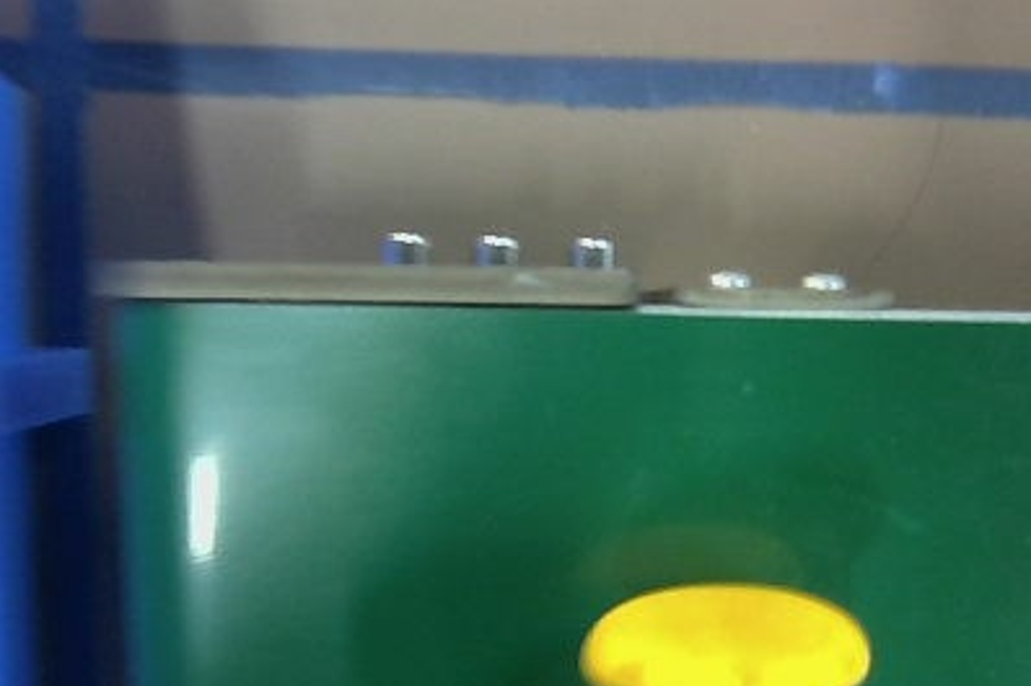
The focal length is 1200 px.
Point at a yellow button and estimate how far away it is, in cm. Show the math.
Pixel: (708, 658)
Endpoints: (581, 660), (869, 660)
Apparent size = 869 - 581 = 288 px
Physical size ~ 4.0 cm
Distance = focal length * physical size / apparent size = 1200 * 4.0 / 288 = 16.7 cm
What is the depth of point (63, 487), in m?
0.244
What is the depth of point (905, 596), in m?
0.185
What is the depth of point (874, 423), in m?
0.180
